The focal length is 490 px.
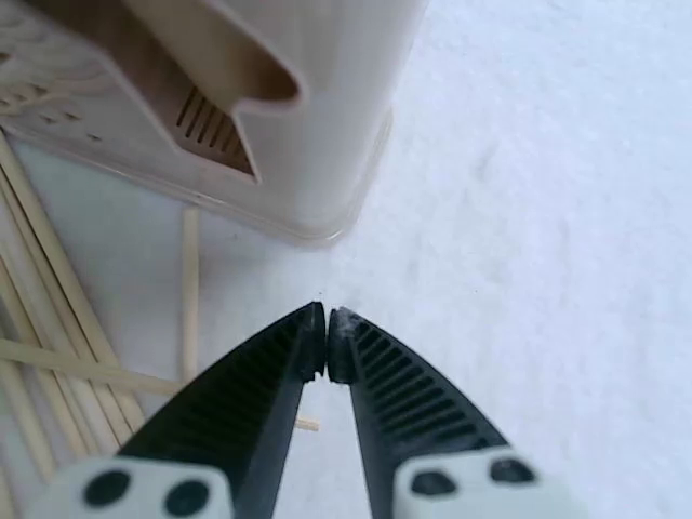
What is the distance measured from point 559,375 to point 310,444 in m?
0.10

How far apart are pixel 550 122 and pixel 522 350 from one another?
0.307 feet

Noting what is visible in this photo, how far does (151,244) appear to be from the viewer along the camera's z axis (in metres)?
0.19

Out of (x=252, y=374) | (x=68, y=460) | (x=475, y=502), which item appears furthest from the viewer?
(x=68, y=460)

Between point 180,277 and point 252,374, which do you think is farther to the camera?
point 180,277

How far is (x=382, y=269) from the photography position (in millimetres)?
189

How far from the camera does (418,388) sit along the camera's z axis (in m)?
0.10

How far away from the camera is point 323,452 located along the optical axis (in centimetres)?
17.6

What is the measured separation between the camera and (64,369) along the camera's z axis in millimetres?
175

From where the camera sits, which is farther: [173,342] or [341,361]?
[173,342]

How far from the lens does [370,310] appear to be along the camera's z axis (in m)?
0.19

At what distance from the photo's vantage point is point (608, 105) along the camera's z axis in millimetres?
205

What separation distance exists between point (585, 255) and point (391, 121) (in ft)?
0.30

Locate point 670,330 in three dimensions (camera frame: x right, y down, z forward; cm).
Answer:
(12.8, 3.0, 19.0)

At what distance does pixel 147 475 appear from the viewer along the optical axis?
0.07 m

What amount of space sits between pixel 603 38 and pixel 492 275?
11.6 cm

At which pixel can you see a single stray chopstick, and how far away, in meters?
(191, 285), 0.184 meters

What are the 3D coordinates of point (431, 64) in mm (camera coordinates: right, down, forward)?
(38, -78, 205)
